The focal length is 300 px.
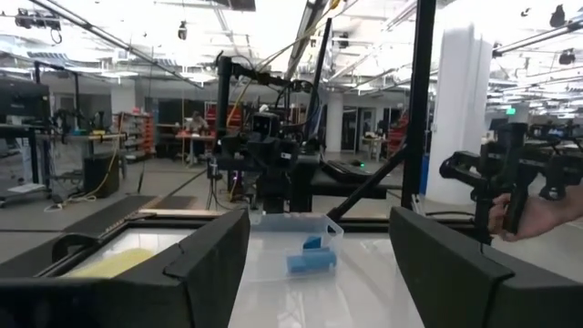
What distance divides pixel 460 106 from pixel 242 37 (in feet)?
10.041

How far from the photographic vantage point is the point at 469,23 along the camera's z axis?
2852mm

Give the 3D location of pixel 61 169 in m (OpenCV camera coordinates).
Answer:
(-2.764, 0.027, 3.468)

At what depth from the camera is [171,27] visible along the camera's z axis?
411.9 cm

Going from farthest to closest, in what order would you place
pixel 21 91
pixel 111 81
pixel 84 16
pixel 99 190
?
1. pixel 111 81
2. pixel 84 16
3. pixel 21 91
4. pixel 99 190

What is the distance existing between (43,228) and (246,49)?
3383 mm

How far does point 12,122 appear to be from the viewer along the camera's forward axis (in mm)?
3317

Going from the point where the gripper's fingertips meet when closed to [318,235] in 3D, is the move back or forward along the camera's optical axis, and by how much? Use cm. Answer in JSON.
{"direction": "forward", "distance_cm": 45.7}

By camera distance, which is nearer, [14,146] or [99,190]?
[99,190]

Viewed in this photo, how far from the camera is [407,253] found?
0.092 meters

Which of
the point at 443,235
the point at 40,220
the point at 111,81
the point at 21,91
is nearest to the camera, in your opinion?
the point at 443,235

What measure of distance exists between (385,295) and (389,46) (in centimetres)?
401.8

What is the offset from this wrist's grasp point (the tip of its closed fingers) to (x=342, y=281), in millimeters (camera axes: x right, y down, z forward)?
(59, 147, 317)

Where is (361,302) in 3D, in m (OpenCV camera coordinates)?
(0.087, 0.177, 0.381)

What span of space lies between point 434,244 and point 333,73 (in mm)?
4202

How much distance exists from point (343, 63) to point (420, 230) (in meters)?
4.222

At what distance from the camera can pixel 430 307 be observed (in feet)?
0.266

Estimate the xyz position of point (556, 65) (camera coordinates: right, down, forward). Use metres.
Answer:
(3.194, -1.238, 3.560)

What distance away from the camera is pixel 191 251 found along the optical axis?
7.0 cm

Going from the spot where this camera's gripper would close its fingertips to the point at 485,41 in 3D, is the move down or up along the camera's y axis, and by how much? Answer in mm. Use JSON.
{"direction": "up", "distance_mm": 1252}

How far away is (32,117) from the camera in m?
3.424

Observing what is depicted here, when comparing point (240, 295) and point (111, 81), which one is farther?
point (111, 81)

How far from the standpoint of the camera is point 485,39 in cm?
288.0

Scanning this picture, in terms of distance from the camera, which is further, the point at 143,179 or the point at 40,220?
the point at 143,179

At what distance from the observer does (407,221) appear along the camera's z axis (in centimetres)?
9.2

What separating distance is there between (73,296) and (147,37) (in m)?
4.909

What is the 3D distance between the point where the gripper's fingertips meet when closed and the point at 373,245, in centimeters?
46.3
